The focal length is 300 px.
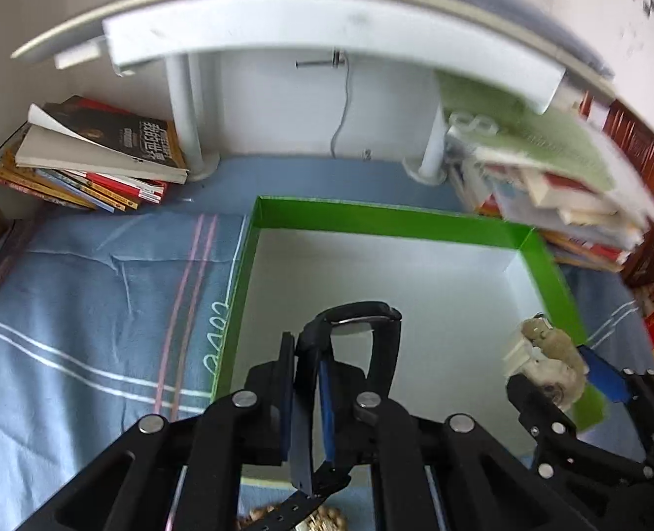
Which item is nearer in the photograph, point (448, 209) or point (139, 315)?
point (139, 315)

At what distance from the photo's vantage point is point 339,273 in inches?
11.26

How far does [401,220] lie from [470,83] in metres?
0.19

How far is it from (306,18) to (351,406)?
0.490ft

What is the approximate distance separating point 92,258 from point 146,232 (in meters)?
0.07

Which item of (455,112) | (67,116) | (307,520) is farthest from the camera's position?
(67,116)

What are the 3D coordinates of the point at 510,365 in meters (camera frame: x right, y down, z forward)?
(0.108, 0.058, 0.147)

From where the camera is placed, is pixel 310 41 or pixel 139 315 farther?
pixel 139 315

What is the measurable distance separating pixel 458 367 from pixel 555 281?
0.12 meters

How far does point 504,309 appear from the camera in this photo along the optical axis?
28.0 centimetres

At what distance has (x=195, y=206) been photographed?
33.1 centimetres

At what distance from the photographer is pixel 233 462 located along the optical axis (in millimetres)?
53

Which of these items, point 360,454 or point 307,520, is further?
point 307,520

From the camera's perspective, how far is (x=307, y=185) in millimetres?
404

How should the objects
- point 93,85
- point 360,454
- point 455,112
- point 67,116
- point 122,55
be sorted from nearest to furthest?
point 360,454, point 122,55, point 455,112, point 67,116, point 93,85

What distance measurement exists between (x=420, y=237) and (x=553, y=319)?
156 millimetres

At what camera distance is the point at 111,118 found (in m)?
0.30

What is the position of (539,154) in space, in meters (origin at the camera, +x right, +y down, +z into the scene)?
(0.178, -0.090, 0.193)

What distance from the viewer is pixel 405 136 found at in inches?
17.91

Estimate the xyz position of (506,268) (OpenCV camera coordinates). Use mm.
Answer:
(203, 4, 299)

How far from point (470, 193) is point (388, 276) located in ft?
0.64

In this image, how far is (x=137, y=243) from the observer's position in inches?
11.17

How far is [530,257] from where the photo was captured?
26.5 centimetres
